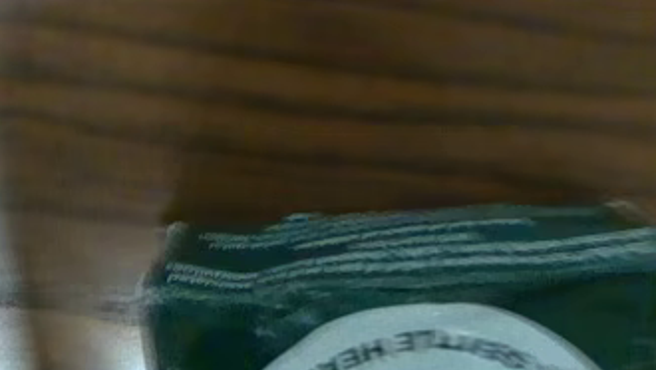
Input: Estimate depth: point (279, 355).
Output: 2.9in
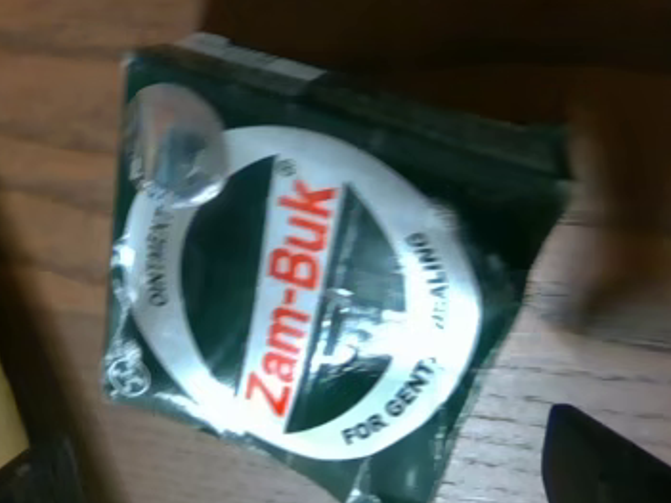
Input: Estimate depth: point (316, 452).
Output: 3.7in
